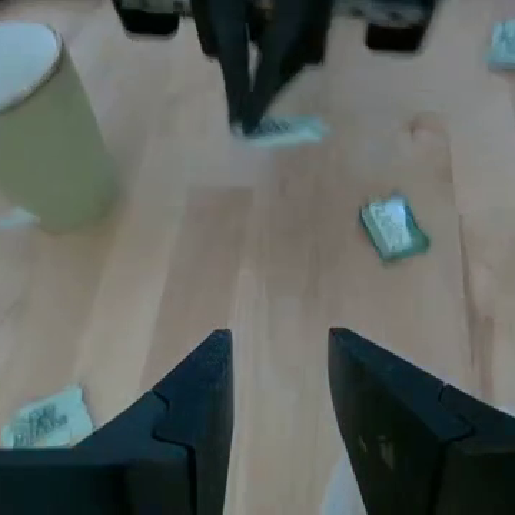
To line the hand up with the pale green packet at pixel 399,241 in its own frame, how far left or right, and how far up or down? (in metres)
right by 0.094 m / down by 0.032 m
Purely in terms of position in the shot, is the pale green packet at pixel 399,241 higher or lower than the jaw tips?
higher
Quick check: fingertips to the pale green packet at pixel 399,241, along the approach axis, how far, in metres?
approximately 0.185 m
